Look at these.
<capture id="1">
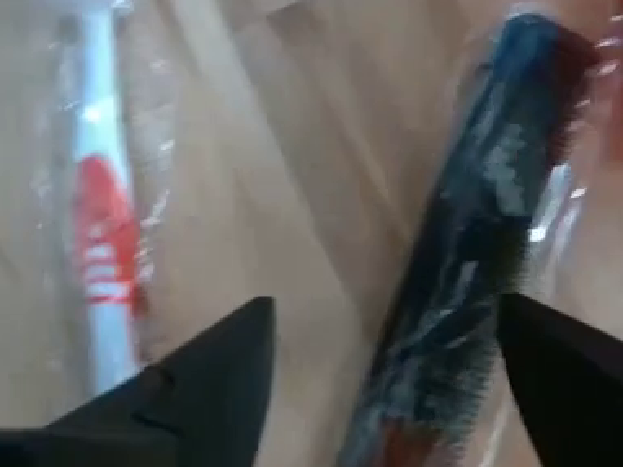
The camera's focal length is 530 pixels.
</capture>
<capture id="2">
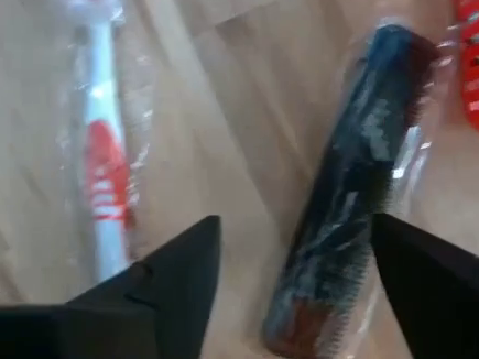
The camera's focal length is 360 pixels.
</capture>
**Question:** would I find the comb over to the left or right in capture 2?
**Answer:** Right

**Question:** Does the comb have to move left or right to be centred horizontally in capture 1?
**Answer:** Left

